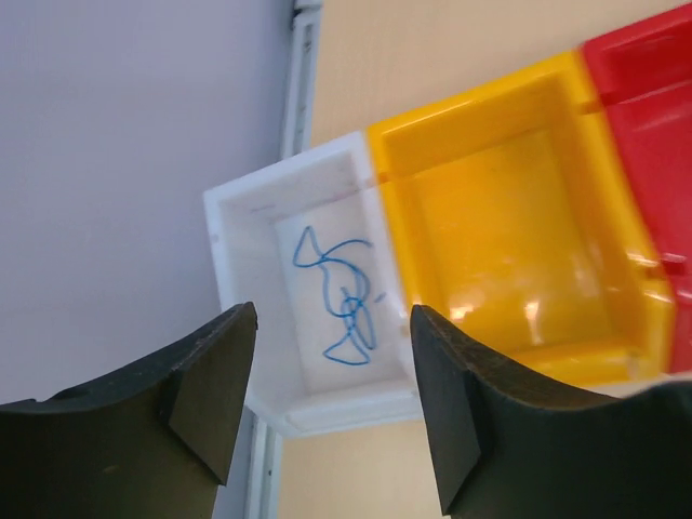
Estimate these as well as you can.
The left/right gap between the gripper fingers and the red plastic bin at <640, 64> measures 16.6 cm right.
With respect to the gripper tips, the lateral displacement of the yellow bin at <522, 240> is 12.2 cm right.
In the gripper's forward direction, the gap from the tips to the yellow bin at <522, 240> measures 10.8 cm.
The forward offset of the white bin at <328, 297> from the gripper's fingertips along the tool axis is 10.5 cm.
